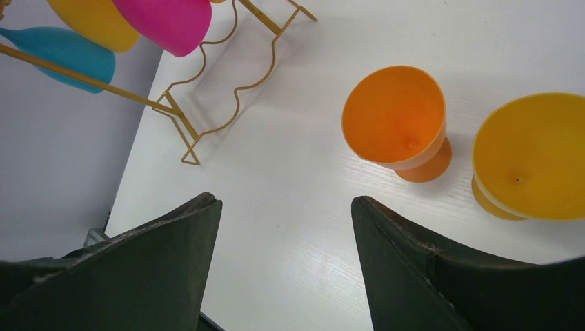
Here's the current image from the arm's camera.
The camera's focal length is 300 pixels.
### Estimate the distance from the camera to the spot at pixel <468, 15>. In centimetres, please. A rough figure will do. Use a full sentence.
In this image, the depth of the spot at pixel <468, 15> is roughly 38 cm.

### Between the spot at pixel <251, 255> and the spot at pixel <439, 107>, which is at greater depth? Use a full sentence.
Checking the spot at pixel <251, 255> against the spot at pixel <439, 107>, the farther from the camera turns out to be the spot at pixel <251, 255>.

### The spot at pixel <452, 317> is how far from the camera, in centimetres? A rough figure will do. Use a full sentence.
The camera is separated from the spot at pixel <452, 317> by 6 cm.

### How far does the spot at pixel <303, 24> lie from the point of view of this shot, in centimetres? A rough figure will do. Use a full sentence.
Looking through the camera, the spot at pixel <303, 24> is about 51 cm away.

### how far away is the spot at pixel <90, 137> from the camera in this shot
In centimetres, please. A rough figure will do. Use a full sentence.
Measured from the camera, the spot at pixel <90, 137> is 68 cm away.

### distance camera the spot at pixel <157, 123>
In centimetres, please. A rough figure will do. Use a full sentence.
The distance between the lens and the spot at pixel <157, 123> is 67 cm.

